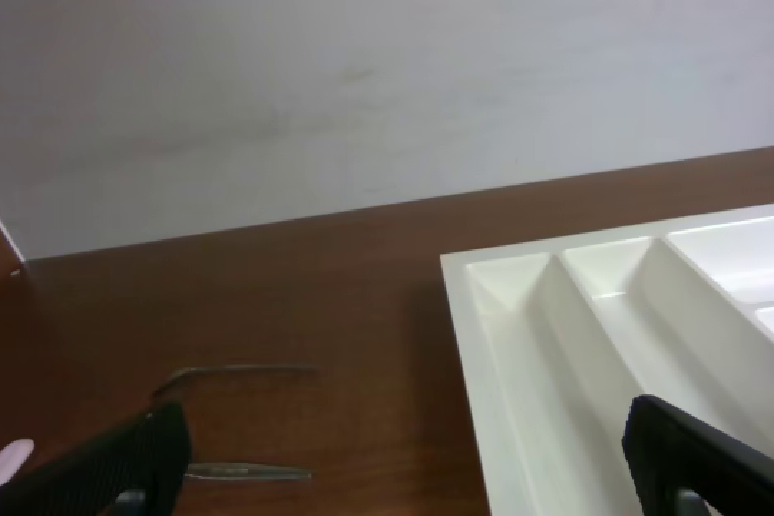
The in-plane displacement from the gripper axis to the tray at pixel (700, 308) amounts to 21 cm right and 11 cm down.
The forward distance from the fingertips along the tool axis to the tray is 21 cm.
